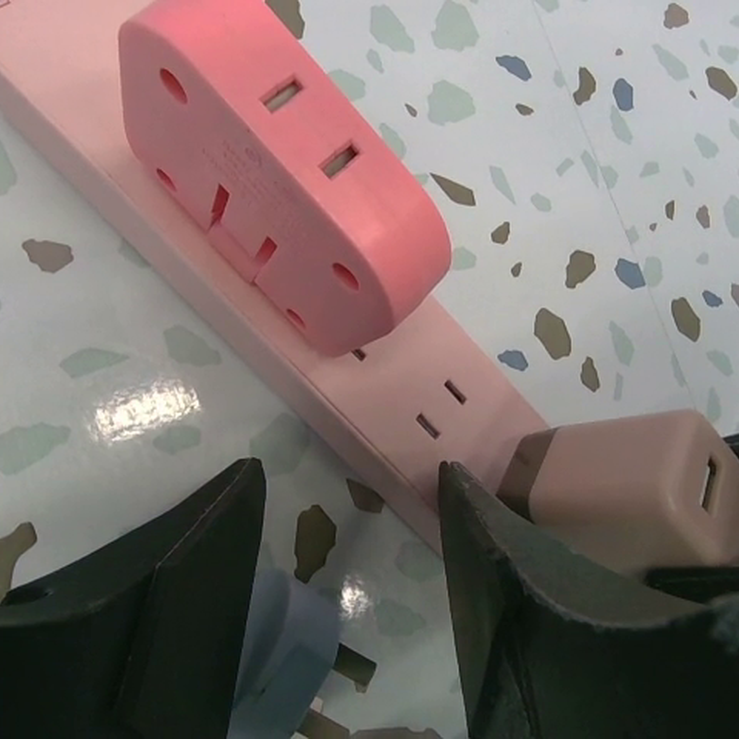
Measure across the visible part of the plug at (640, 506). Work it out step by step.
Actual span ≈ 3.0 cm
Edges: (633, 418), (646, 570)
Apparent span = √((646 - 633)² + (570 - 418)²) = 153 px
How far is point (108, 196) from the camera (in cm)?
14.3
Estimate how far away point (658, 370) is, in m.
0.232
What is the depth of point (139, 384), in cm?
15.3
